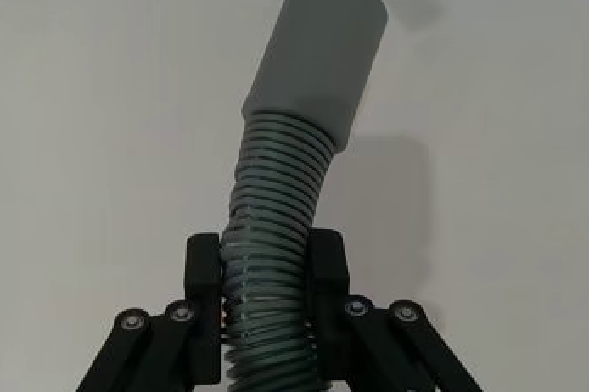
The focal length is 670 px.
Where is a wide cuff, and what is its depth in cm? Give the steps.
Position in the image: (318, 58)
Endpoints: (269, 40), (368, 75)
Apparent span = sqrt((368 - 269)^2 + (75 - 40)^2) = 105 px
Actual span: about 2.7 cm
Depth = focal length * actual span / apparent span = 670 * 2.7 / 105 = 17.2 cm
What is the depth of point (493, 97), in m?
0.311
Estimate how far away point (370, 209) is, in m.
0.280
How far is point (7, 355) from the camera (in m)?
0.210
